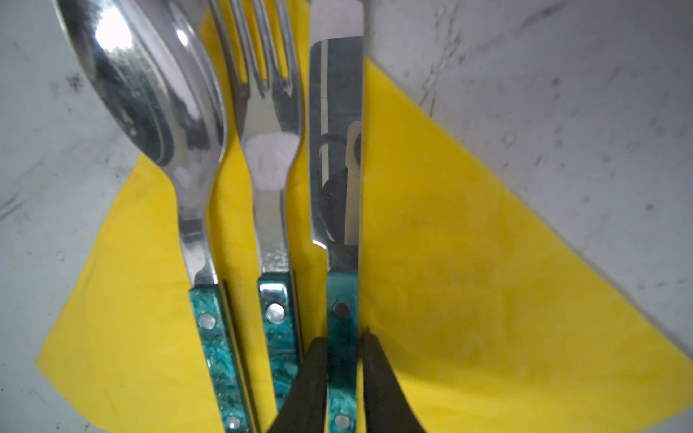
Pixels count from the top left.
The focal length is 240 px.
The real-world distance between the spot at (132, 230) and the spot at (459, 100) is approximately 13.1 cm.
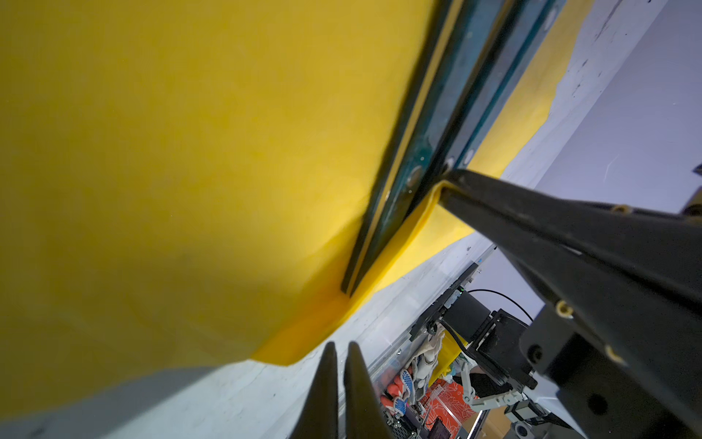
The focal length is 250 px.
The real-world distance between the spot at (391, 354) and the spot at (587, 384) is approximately 28.5 cm.
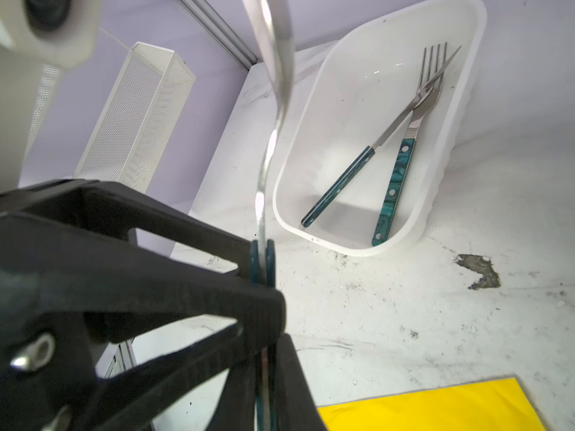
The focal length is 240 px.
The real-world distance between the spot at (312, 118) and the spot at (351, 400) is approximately 29.3 cm.
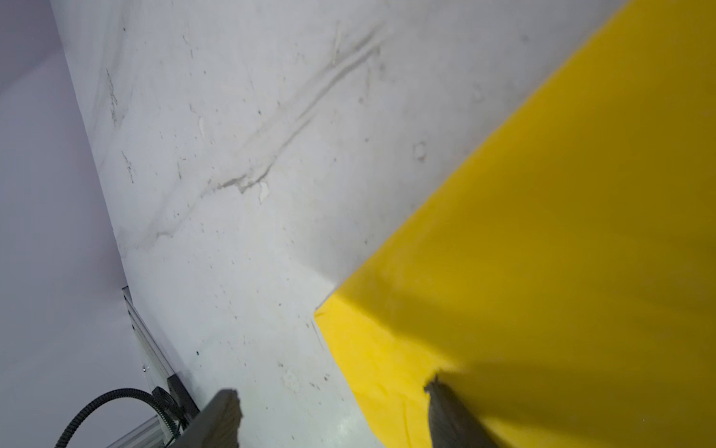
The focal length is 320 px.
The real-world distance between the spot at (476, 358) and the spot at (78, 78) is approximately 45.0 cm.
